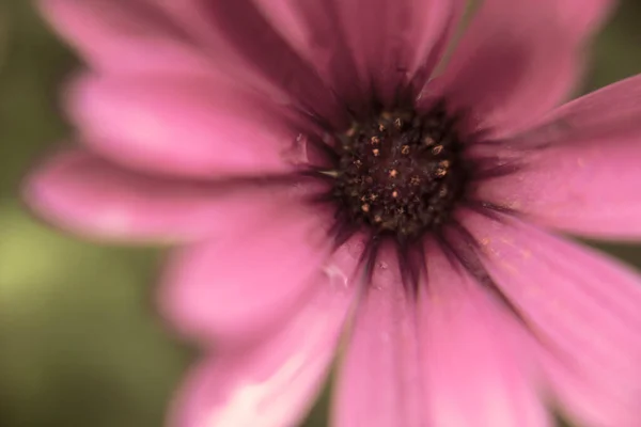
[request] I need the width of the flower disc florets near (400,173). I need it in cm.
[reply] 1.2cm
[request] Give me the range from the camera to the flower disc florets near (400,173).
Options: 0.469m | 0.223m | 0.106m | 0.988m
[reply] 0.106m
